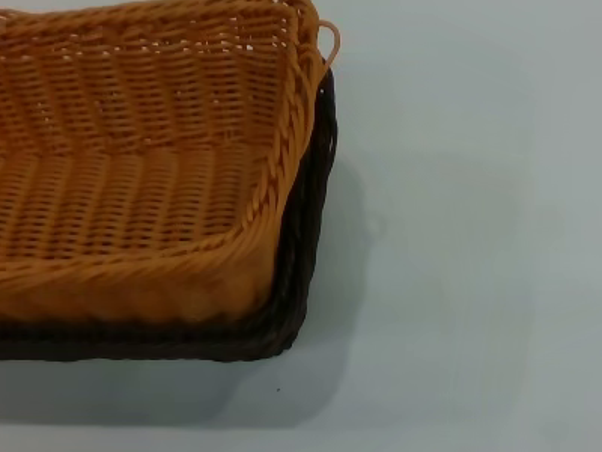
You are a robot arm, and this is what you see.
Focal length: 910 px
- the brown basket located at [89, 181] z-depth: 61 centimetres
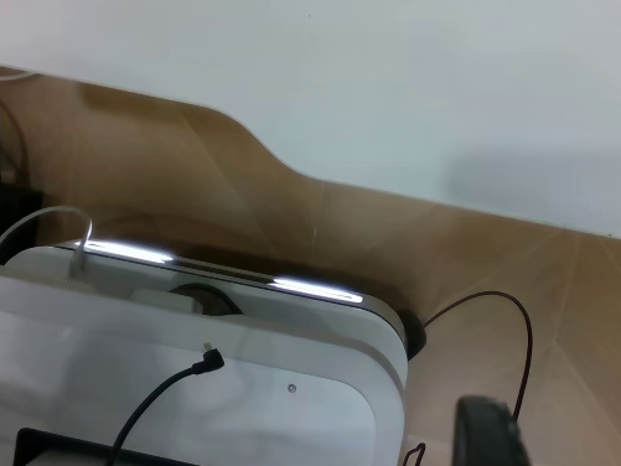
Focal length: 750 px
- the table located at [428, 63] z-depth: 38 centimetres
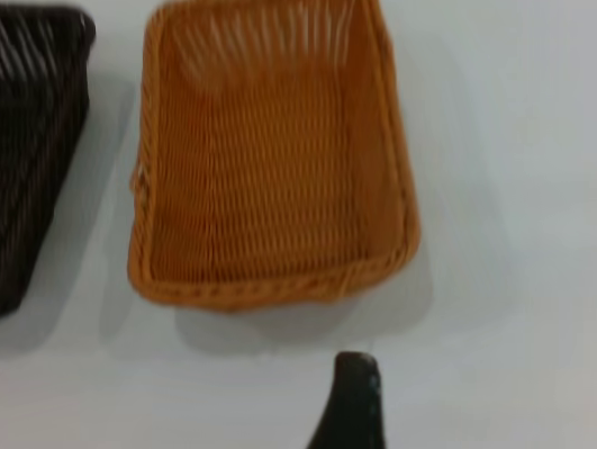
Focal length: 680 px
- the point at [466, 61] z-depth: 60 centimetres
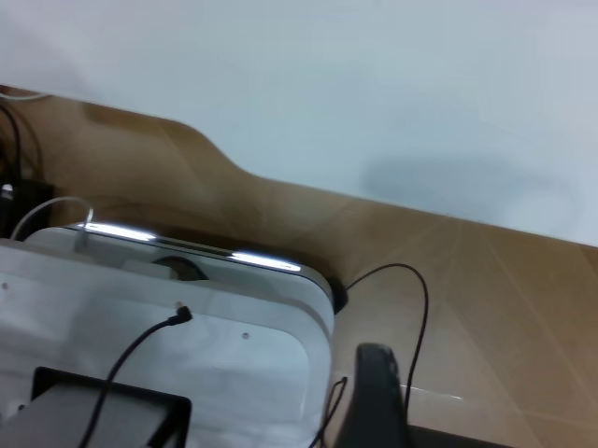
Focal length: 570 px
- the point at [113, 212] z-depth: 123 centimetres
